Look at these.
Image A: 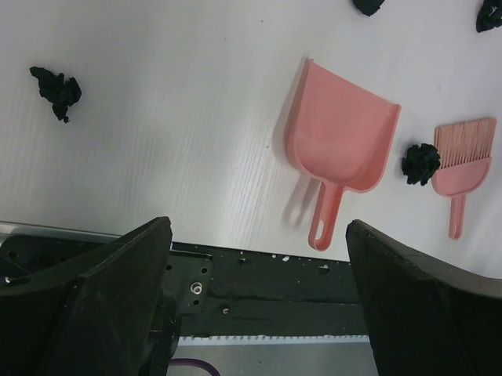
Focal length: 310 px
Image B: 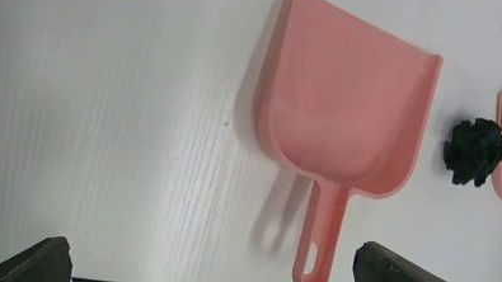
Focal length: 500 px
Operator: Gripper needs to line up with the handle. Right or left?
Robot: right
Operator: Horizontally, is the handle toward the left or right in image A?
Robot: right
